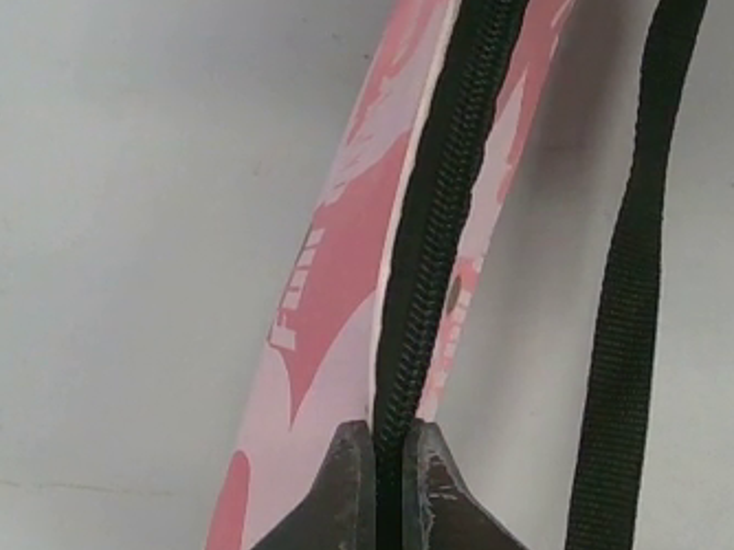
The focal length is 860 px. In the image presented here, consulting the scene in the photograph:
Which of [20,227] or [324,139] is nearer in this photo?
[324,139]

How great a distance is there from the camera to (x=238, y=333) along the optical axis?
0.322 meters

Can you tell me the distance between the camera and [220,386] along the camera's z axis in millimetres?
324

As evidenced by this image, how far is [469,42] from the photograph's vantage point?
0.142 meters

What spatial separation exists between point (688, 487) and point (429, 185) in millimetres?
174

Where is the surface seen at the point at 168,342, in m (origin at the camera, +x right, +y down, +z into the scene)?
(-0.076, 0.026, 0.333)

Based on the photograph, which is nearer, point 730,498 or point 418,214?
point 418,214

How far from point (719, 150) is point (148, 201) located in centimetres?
20.9

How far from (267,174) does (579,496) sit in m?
0.159

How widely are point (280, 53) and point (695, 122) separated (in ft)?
0.492

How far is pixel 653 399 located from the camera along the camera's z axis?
270mm

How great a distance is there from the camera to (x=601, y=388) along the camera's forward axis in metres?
0.276

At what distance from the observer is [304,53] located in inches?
12.63

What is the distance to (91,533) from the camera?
33.9 cm

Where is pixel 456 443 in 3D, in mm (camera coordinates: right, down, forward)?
(30, 58, 292)

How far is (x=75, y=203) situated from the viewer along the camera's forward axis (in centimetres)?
35.2

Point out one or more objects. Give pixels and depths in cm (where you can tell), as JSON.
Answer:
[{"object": "black strap", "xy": [631, 278], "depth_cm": 27.5}, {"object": "pink bag", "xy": [335, 256]}]

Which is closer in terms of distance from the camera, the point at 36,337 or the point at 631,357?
the point at 631,357
